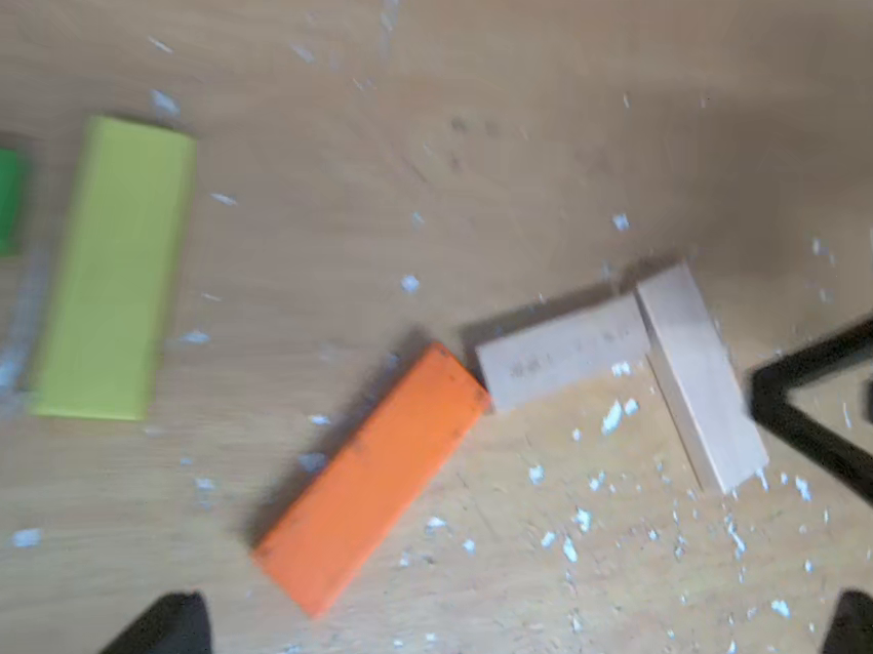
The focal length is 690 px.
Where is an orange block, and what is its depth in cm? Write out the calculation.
Location: (371, 475)
Endpoints: (341, 451), (407, 507)
Span in the image = √((407 - 341)² + (507 - 451)²) = 87 px
Actual span ≈ 2.9 cm
Distance = focal length · actual span / span in the image = 690 · 2.9 / 87 = 23.0 cm
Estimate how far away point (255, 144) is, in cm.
26.2
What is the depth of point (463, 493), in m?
0.26
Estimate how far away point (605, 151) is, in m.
0.33
